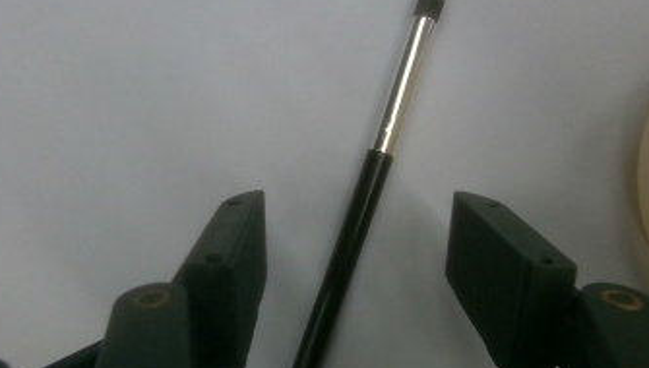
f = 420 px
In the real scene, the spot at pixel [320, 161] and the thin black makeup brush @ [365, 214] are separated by 2 cm, point to point.
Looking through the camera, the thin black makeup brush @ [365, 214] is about 13 cm away.
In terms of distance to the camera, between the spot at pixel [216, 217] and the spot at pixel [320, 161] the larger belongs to the spot at pixel [320, 161].
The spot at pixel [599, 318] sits 6 cm from the camera.
